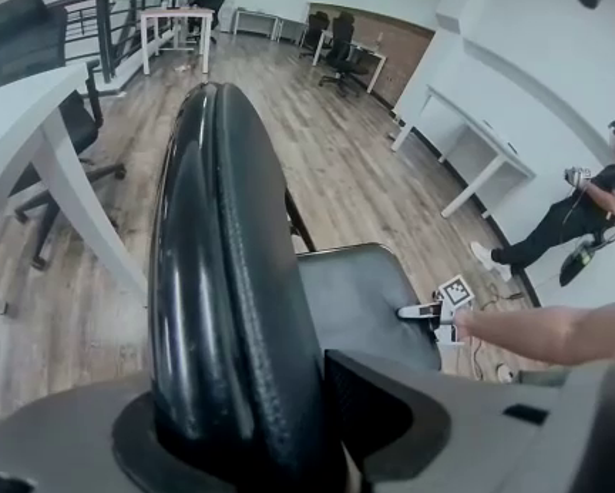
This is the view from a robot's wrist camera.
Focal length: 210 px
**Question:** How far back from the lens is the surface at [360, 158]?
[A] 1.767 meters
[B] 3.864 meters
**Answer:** A

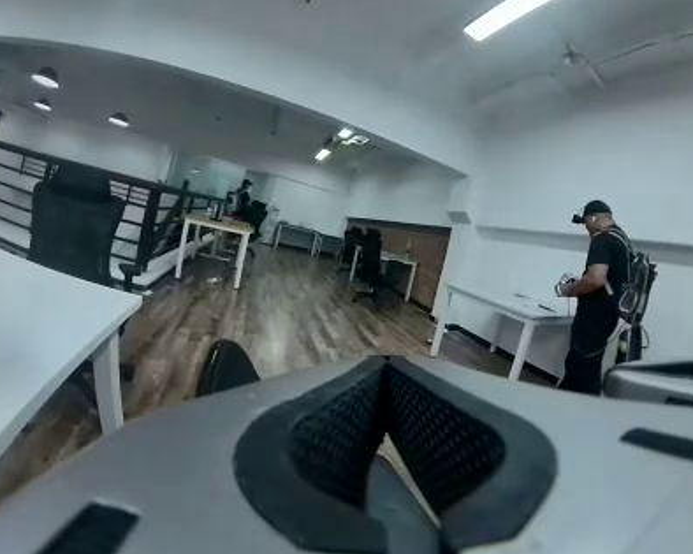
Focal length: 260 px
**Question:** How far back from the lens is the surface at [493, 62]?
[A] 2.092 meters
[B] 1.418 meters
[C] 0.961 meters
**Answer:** A

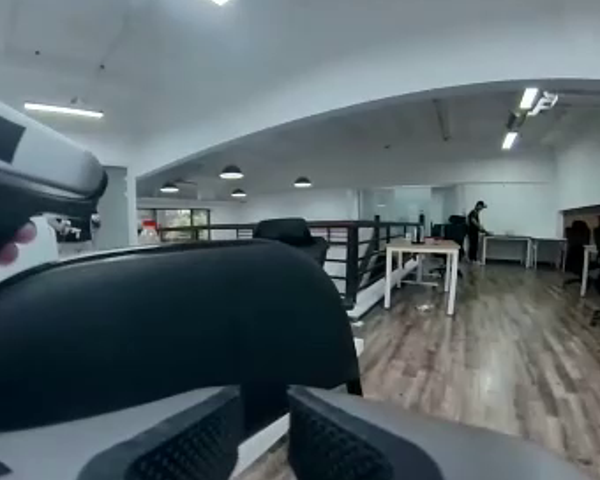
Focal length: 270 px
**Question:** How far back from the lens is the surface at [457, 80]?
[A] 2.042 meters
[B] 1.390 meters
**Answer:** A

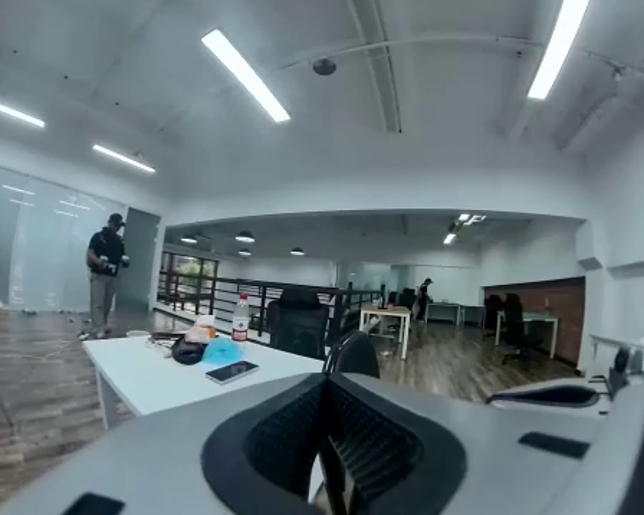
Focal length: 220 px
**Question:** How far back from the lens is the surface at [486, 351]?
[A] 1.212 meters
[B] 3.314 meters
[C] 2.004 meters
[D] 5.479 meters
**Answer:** B

